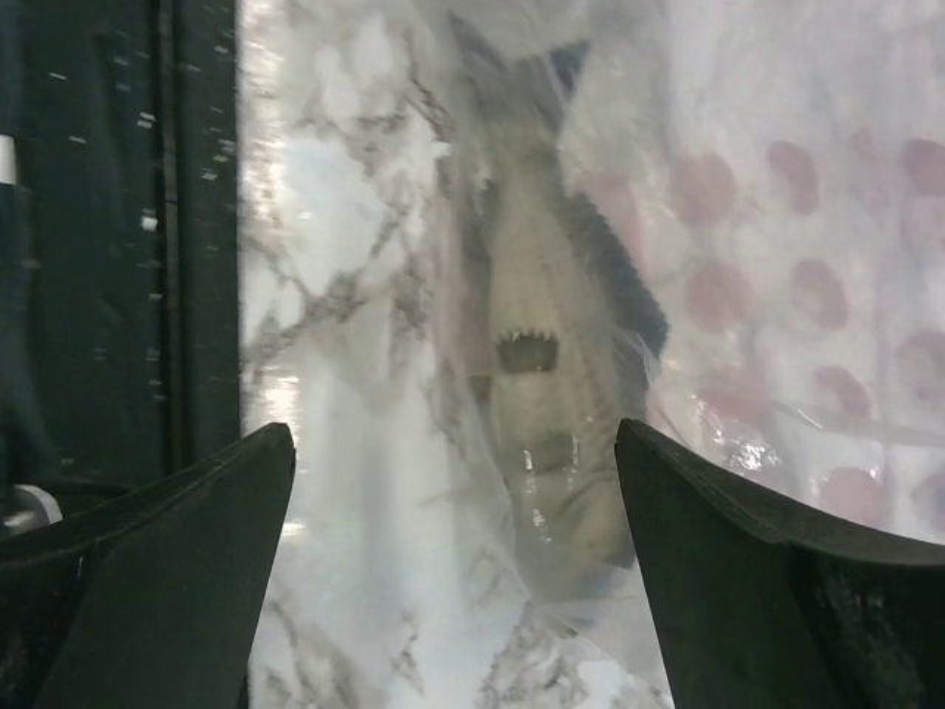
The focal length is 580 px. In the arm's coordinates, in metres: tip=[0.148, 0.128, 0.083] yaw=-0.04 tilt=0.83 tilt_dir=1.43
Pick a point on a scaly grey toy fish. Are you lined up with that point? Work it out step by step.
Scaly grey toy fish: pixel (569, 299)
Spot straight below the gripper: (439, 400)
Offset right in the picture ≈ 0.051 m
Offset up in the picture ≈ 0.038 m
Picture right, in the arm's axes = (cos(yaw), sin(yaw)) = (cos(-0.04), sin(-0.04)) = (0.999, -0.040)
Picture up, in the arm's axes = (-sin(yaw), cos(yaw)) = (0.040, 0.999)
Move = offset right × picture right + offset up × picture up = 0.051 × (0.999, -0.040) + 0.038 × (0.040, 0.999) = (0.052, 0.036) m
Goal = tip + move = (0.148, 0.128) + (0.052, 0.036) = (0.200, 0.164) m
Distance to move = √(0.052² + 0.036²) = 0.063 m
Lined up (within 0.02 m)? 0.063 ≥ 0.02, so no
